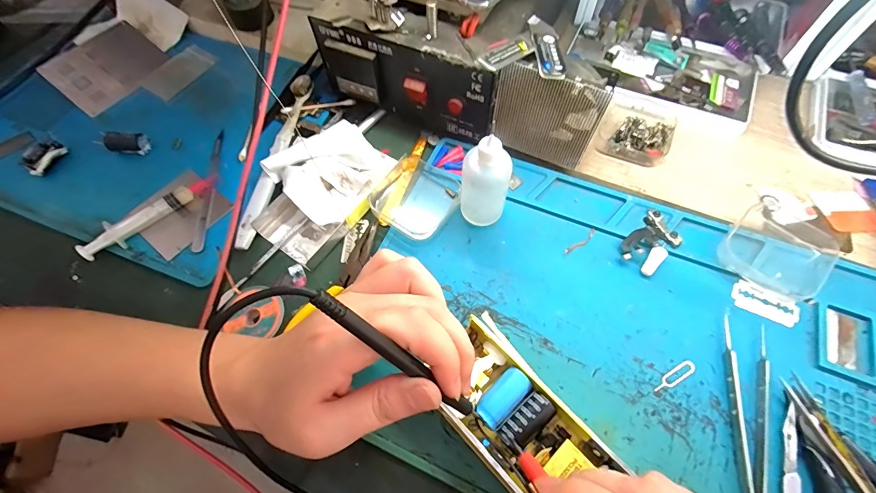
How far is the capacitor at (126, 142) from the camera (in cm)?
35.1
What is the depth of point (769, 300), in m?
0.267
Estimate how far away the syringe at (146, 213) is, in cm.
31.4
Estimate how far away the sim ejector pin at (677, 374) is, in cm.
25.0
